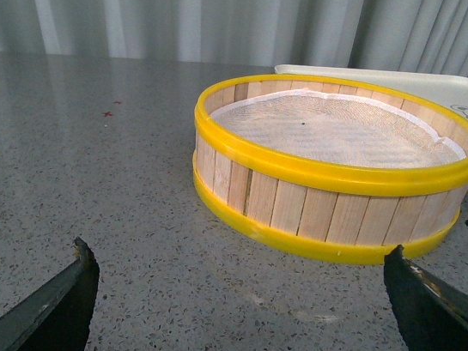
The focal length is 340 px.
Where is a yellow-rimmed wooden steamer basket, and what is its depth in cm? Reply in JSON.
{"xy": [312, 208], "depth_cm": 20.2}
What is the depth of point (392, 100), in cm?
33.5
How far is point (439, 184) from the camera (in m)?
0.192
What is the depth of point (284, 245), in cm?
22.0
